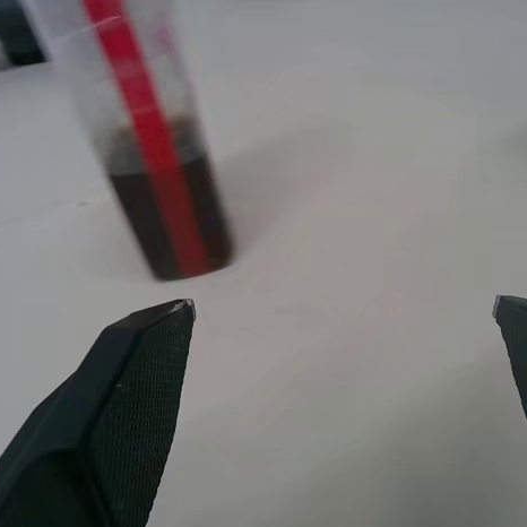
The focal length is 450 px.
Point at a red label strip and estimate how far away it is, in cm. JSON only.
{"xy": [115, 36], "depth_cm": 14.0}
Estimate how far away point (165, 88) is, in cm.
15.9
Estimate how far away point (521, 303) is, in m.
0.093
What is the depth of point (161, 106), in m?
0.160
